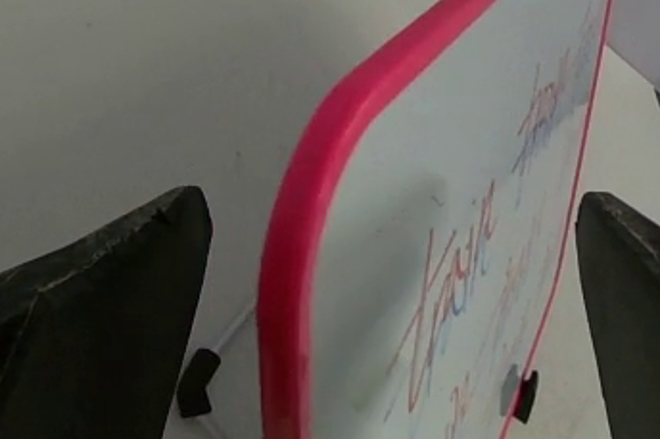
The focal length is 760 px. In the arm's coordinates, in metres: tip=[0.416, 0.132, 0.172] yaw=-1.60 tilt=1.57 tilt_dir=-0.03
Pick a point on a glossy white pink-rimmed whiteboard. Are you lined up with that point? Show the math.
Glossy white pink-rimmed whiteboard: at (411, 269)
Going straight down, the gripper lands at: (388, 207)
Error right in the image ≈ 0.008 m
Error up in the image ≈ -0.010 m
Image right, in the arm's axes = (cos(yaw), sin(yaw)) = (cos(-1.60), sin(-1.60)) = (-0.029, -1.000)
Image up, in the arm's axes = (-sin(yaw), cos(yaw)) = (1.000, -0.029)
Move = error right × image right + error up × image up = 0.008 × (-0.029, -1.000) + (-0.010) × (1.000, -0.029) = (-0.010, -0.008) m
New position = tip + move = (0.416, 0.132) + (-0.010, -0.008) = (0.406, 0.124) m
Length of the move = √((-0.010)² + (-0.008)²) = 0.013 m
Lined up (within 0.02 m)? 0.013 < 0.02, so yes
